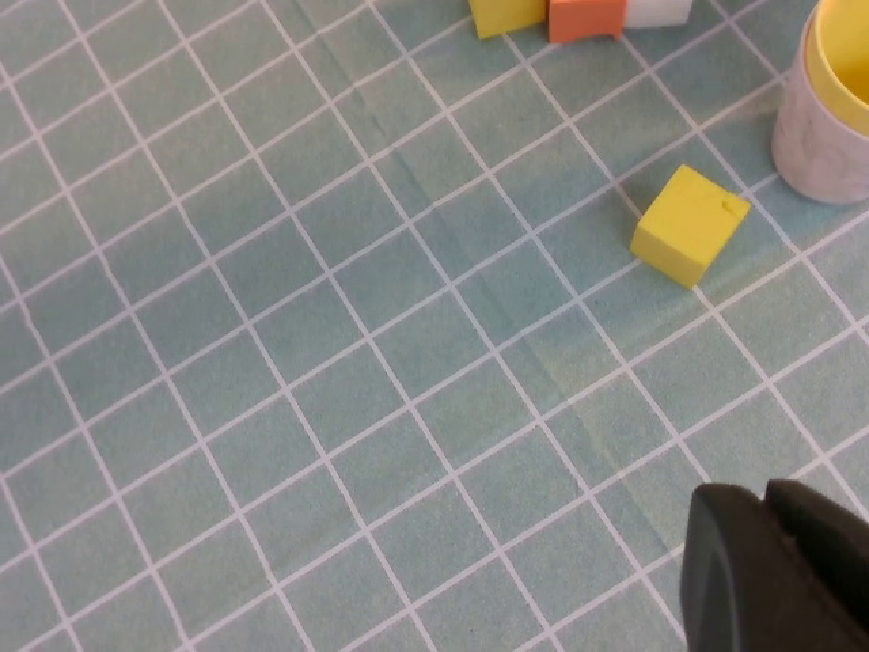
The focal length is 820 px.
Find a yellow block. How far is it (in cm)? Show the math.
Pixel: (686, 227)
Opposite edges: (656, 268), (716, 184)
Apparent size = √((716 − 656)² + (268 − 184)²) = 103 px
Physical size ≈ 4.6 cm
Distance = focal length × physical size / apparent size = 820 × 4.6 / 103 = 36.6 cm
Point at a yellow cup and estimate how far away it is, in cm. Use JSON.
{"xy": [837, 46], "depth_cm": 34.8}
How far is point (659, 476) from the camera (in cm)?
37.4
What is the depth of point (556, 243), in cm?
40.5
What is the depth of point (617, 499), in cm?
37.4
